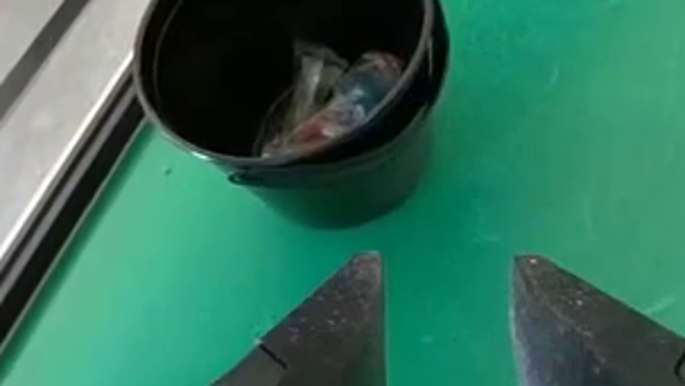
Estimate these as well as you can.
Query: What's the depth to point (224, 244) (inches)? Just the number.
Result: 17
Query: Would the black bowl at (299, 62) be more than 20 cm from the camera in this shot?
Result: Yes
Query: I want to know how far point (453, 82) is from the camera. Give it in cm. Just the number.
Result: 44
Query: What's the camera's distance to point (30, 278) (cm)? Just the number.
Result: 45
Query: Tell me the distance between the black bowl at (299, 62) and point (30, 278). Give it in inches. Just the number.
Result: 8
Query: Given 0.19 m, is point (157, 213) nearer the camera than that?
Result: No
